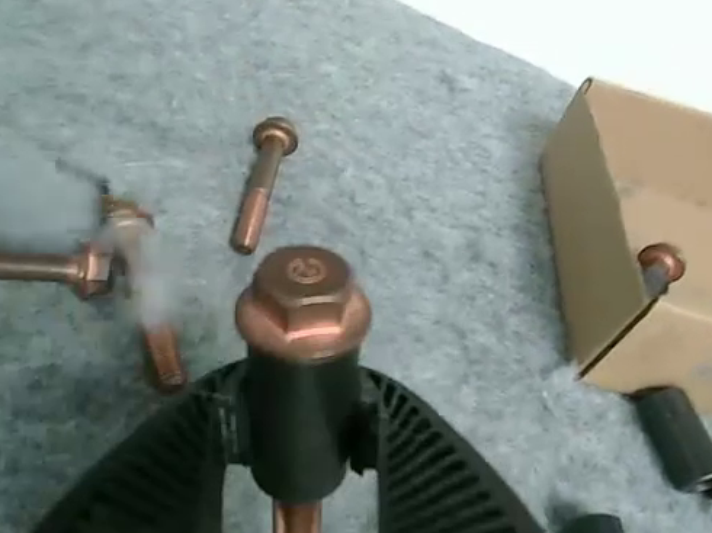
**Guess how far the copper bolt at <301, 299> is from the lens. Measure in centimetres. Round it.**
10 centimetres.

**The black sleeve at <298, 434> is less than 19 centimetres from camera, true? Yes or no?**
Yes.

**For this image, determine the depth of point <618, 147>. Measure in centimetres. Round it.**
36 centimetres.

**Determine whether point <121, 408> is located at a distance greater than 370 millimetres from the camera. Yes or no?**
No.

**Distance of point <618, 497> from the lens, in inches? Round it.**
9 inches.

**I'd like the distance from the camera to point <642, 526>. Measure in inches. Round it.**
9 inches.

